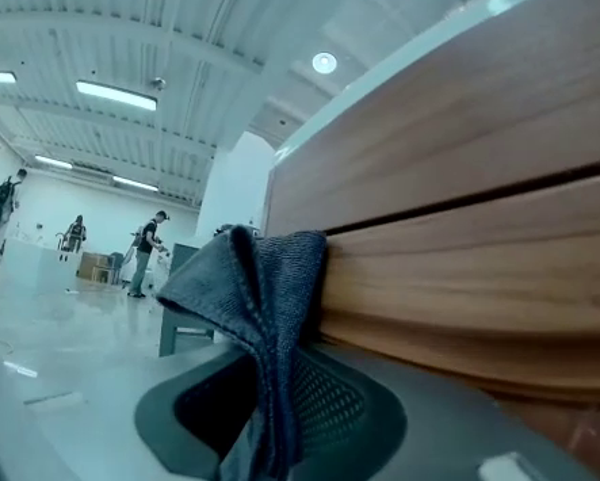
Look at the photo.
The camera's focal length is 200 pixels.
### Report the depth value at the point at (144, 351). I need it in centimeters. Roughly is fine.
127

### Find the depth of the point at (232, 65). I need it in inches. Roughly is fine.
67

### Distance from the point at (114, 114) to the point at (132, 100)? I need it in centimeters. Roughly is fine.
120

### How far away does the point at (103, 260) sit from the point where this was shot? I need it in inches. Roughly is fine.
144

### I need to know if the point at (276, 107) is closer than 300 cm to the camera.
No

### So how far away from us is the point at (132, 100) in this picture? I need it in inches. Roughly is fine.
71

